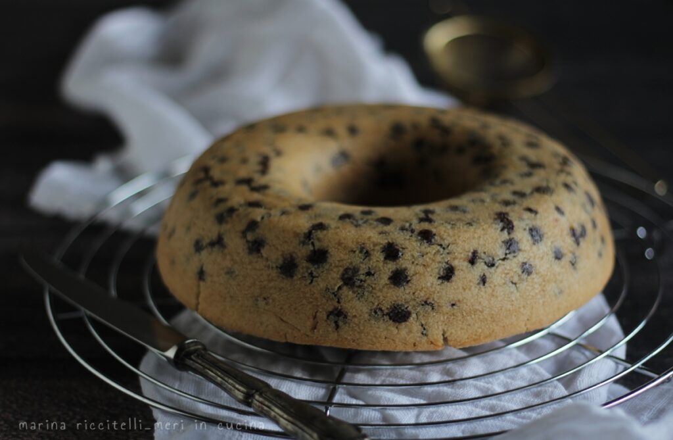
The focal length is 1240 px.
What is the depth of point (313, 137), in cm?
72.6
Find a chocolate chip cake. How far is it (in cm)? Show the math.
Location: (386, 229)
Endpoints: (160, 233), (608, 226)
Span in the image = √((608 − 160)² + (233 − 226)²) = 448 px
Physical span ≈ 23.5 cm
Distance from the camera = focal length × physical span ÷ span in the image = 1240 × 23.5 ÷ 448 = 65.0 cm
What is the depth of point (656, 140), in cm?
93.1
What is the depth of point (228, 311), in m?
0.645
